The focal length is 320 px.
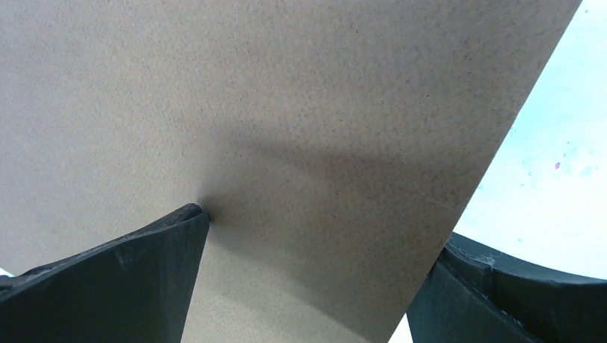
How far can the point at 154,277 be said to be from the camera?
0.095 m

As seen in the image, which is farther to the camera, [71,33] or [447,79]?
[71,33]

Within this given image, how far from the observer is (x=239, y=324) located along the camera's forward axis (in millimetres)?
156

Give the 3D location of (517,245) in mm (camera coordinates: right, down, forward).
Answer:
(175, 60, 263)

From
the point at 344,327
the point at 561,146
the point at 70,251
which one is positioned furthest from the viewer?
the point at 561,146

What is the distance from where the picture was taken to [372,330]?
0.417 ft

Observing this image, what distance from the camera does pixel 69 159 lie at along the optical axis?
161mm

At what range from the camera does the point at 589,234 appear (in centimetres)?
25.2

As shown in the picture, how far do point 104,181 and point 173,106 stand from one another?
0.064m

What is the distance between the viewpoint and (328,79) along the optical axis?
0.100 meters

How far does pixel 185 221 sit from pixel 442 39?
103mm

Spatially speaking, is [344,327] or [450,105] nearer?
[450,105]

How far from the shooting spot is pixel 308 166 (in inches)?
4.46

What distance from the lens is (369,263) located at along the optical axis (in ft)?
0.384

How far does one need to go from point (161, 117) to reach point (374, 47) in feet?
0.289

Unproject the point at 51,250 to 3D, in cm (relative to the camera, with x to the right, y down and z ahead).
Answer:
(-15.6, 4.9, 19.7)

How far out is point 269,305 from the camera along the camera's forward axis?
144 mm

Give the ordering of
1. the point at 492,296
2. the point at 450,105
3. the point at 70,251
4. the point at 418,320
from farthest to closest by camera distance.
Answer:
the point at 70,251 → the point at 418,320 → the point at 450,105 → the point at 492,296

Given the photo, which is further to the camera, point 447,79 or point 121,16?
point 121,16

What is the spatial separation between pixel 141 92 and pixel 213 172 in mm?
44

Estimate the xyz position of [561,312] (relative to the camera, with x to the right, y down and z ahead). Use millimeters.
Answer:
(41, 22, 51)

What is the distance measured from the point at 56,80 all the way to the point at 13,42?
0.028m

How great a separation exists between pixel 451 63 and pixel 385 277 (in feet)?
0.243
